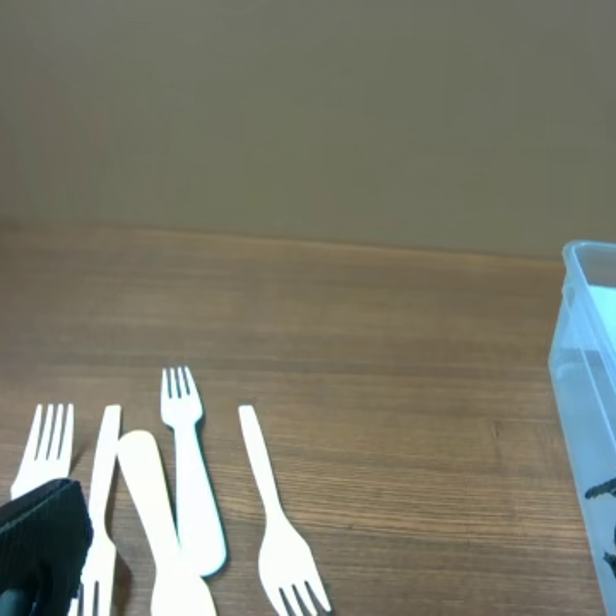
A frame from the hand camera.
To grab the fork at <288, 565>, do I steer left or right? Left.
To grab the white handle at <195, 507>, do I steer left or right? Left.
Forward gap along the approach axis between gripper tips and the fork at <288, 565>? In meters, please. 0.116 m.
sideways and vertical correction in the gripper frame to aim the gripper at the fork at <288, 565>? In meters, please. 0.032 m to the left, 0.158 m down.
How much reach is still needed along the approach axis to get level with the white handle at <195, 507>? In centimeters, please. 14.6 cm.
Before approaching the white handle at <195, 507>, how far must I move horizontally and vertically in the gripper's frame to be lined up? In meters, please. 0.084 m to the left, 0.151 m down.
